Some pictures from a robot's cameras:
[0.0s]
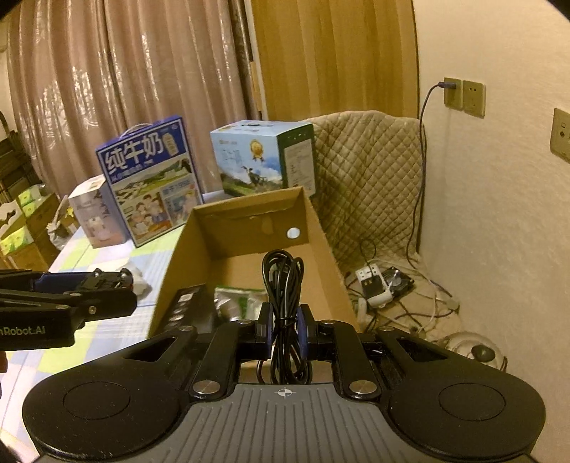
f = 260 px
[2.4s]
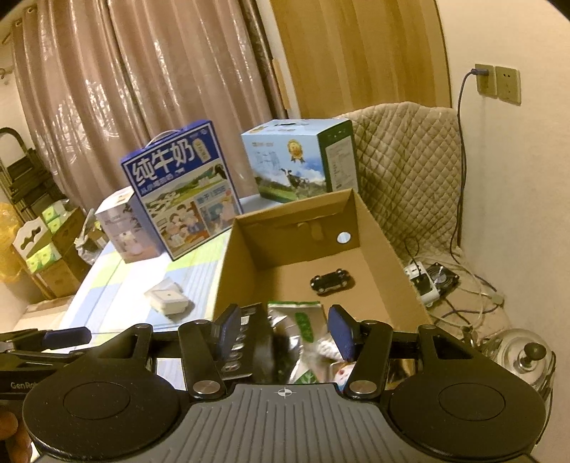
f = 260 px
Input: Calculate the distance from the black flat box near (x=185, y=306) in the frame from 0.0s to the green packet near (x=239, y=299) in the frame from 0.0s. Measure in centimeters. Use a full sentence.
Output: The 3D distance between the black flat box near (x=185, y=306) in the frame from 0.0s and the green packet near (x=239, y=299) in the frame from 0.0s comes to 10.9 cm.
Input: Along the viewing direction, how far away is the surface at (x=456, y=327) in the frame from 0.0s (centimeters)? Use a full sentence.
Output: From the lens, the surface at (x=456, y=327) in the frame from 0.0s is about 65.0 cm away.
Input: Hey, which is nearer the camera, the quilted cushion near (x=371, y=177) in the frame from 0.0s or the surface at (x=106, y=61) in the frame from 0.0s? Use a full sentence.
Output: Of the quilted cushion near (x=371, y=177) in the frame from 0.0s and the surface at (x=106, y=61) in the frame from 0.0s, nearest the camera position is the quilted cushion near (x=371, y=177) in the frame from 0.0s.
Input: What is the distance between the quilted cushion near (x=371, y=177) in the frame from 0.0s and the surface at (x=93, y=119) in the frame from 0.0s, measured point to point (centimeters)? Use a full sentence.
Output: The real-world distance between the quilted cushion near (x=371, y=177) in the frame from 0.0s and the surface at (x=93, y=119) in the frame from 0.0s is approximately 167.9 cm.
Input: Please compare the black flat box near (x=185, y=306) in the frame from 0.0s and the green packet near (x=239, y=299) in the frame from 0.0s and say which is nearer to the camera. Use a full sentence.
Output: Weighing the black flat box near (x=185, y=306) in the frame from 0.0s against the green packet near (x=239, y=299) in the frame from 0.0s for camera distance, the nearer is the black flat box.
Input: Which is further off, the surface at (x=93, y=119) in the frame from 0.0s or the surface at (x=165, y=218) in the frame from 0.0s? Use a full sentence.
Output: Between the surface at (x=93, y=119) in the frame from 0.0s and the surface at (x=165, y=218) in the frame from 0.0s, the greater distance from the camera belongs to the surface at (x=93, y=119) in the frame from 0.0s.
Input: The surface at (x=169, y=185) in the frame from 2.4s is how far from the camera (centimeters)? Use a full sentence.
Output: The surface at (x=169, y=185) in the frame from 2.4s has a depth from the camera of 54.4 cm.
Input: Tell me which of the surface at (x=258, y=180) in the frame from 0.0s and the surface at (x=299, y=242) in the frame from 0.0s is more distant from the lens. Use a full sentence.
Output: Of the surface at (x=258, y=180) in the frame from 0.0s and the surface at (x=299, y=242) in the frame from 0.0s, the more remote from the camera is the surface at (x=258, y=180) in the frame from 0.0s.
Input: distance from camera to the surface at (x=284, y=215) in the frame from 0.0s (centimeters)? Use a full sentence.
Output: The surface at (x=284, y=215) in the frame from 0.0s lies at roughly 49.3 cm from the camera.
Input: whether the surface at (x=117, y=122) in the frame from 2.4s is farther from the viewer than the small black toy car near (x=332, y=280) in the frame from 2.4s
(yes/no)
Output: yes
